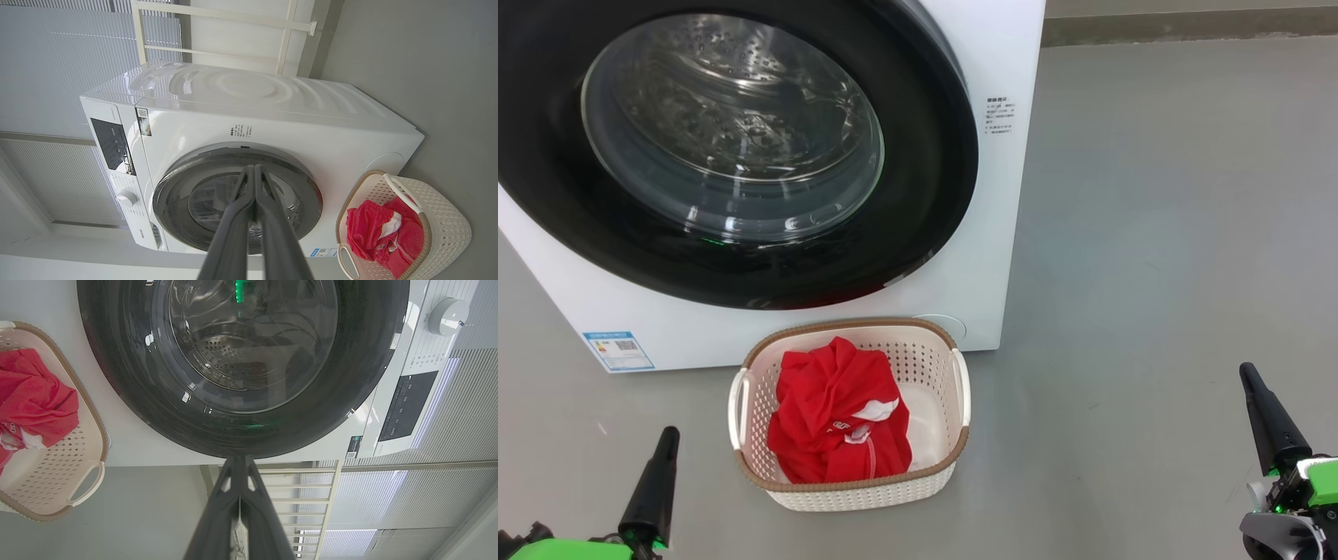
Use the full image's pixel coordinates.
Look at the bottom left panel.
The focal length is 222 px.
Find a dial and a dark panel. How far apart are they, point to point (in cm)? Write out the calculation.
Dial: pixel (447, 316), depth ≈ 31.8 cm
Dark panel: pixel (407, 406), depth ≈ 41.8 cm
Gap in the image plane ≈ 12.9 cm
Depth gap = 41.8 - 31.8 = 10.0 cm
Straight-line distance = √(gap in the image plane² + depth gap²) = √(12.9² + 10.0²) = 16.3 cm
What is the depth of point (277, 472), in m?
1.74
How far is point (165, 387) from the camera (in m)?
0.40
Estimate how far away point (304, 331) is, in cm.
37.7
